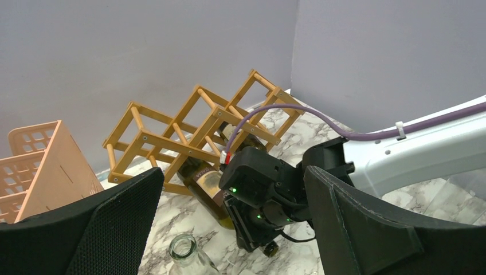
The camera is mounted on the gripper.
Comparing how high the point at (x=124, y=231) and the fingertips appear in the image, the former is lower.
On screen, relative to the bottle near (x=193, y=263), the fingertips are higher.
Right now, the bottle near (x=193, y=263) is 17.7cm from the gripper tips.
